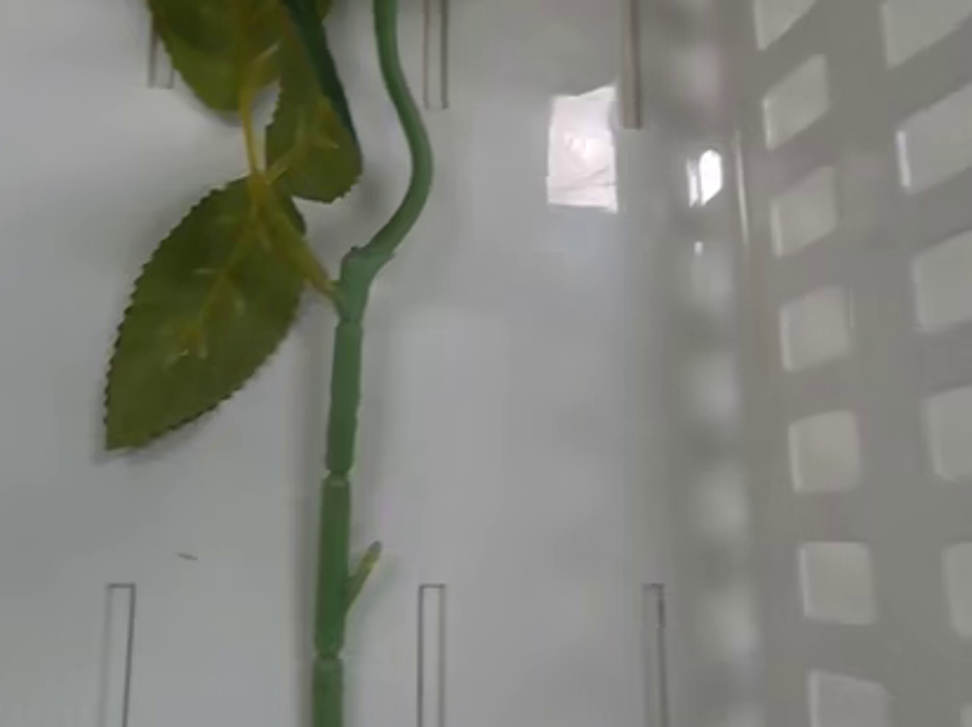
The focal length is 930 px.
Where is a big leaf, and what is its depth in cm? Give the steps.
Pixel: (222, 292)
Opposite edges: (143, 445), (270, 190)
Size in the image = √((270 - 143)² + (445 - 190)²) = 285 px
Actual size ≈ 5.8 cm
Depth = focal length × actual size / size in the image = 930 × 5.8 / 285 = 18.9 cm
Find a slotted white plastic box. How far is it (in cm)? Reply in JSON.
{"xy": [688, 377], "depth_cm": 20.1}
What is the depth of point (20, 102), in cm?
19.6
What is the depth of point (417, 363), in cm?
19.5
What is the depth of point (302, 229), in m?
0.197
